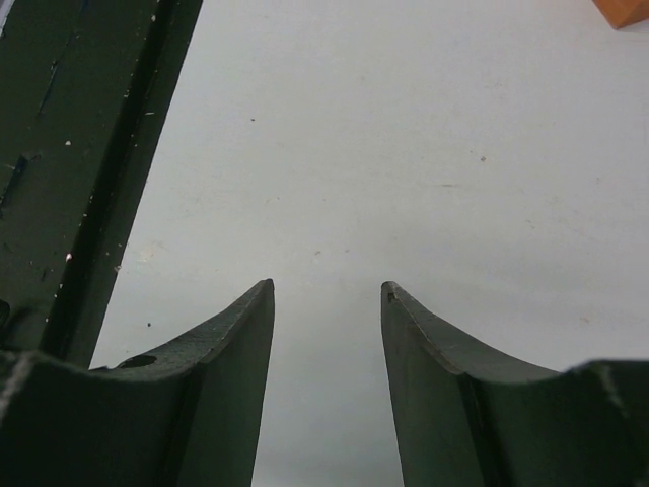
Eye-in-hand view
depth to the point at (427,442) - 7.9 cm
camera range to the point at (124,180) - 30.6 cm
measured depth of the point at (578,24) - 33.7 cm
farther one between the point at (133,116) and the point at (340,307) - the point at (133,116)
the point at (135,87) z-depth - 31.8 cm
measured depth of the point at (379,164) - 29.9 cm
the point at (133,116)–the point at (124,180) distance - 5.4 cm
